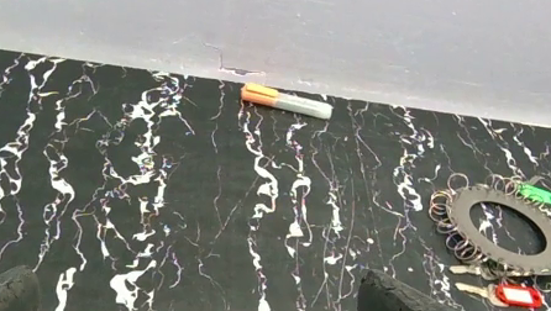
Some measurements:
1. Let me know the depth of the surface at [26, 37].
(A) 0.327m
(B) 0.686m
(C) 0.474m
(B) 0.686m
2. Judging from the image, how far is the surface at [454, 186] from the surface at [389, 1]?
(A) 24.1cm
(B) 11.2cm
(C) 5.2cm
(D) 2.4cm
(A) 24.1cm
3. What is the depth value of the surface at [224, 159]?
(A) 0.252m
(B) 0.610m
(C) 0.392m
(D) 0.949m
(B) 0.610m
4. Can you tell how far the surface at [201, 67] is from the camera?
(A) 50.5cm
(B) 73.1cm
(B) 73.1cm
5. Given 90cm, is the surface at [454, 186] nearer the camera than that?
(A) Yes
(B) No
(A) Yes
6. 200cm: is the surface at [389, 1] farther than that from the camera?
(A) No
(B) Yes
(A) No
